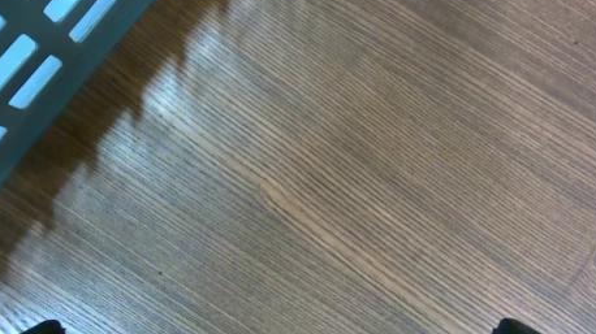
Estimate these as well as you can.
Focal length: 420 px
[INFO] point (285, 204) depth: 0.22 meters
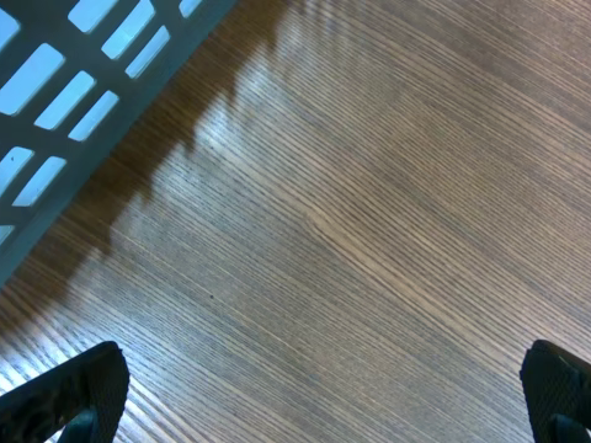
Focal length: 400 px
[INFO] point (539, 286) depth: 0.21 meters
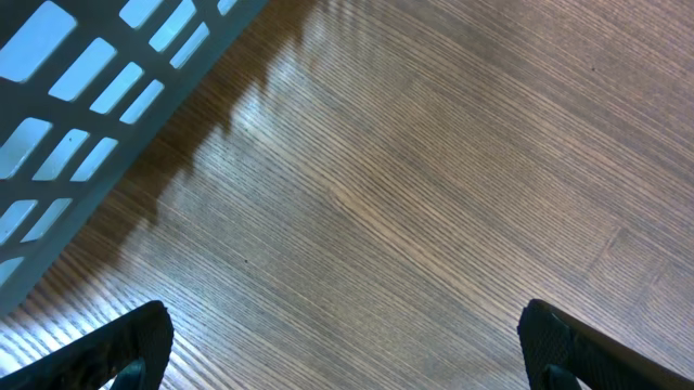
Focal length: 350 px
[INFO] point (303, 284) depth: 0.22 meters
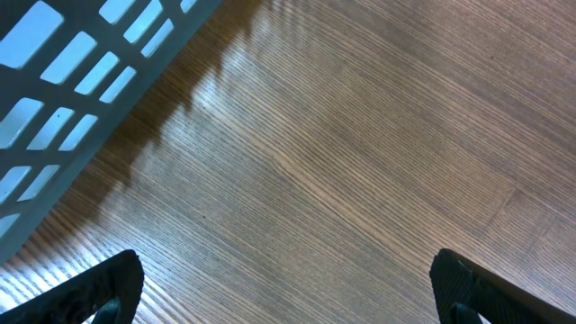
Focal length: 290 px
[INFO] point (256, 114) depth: 0.22 meters
